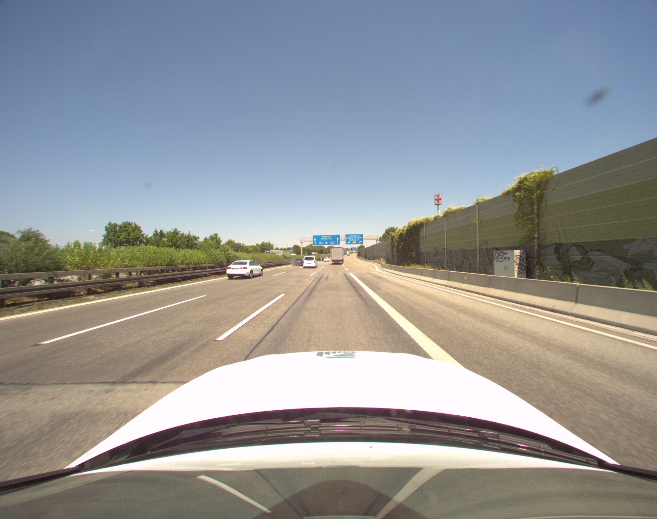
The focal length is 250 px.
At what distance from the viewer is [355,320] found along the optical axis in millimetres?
6070

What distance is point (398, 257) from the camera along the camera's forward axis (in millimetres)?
30244

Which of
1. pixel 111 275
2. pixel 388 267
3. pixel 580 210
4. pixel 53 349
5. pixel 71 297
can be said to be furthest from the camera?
pixel 388 267

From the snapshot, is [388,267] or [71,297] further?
[388,267]

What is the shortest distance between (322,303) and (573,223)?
9.10m

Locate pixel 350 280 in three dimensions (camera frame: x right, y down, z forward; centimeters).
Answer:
(126, 158, 1724)

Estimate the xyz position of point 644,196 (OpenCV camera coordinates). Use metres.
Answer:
(8.30, -1.62, 6.56)

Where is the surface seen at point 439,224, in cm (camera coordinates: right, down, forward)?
(823, -255, 1904)

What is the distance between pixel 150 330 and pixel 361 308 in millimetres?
5342

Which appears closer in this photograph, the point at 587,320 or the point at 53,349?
the point at 53,349

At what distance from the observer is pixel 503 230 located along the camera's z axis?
1199cm

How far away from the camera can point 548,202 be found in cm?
945

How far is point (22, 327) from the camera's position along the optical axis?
5922mm

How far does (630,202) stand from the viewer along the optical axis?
687 cm

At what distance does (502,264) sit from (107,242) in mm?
52285

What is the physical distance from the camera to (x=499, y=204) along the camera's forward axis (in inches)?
479

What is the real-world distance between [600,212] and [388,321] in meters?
7.76

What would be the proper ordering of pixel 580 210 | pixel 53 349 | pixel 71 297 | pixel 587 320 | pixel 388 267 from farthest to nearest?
pixel 388 267
pixel 71 297
pixel 580 210
pixel 587 320
pixel 53 349

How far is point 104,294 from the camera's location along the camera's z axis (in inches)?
426

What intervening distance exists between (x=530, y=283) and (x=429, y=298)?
313 centimetres

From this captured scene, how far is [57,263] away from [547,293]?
54.5 ft

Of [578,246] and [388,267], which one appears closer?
[578,246]

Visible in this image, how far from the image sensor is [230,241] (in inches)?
3121
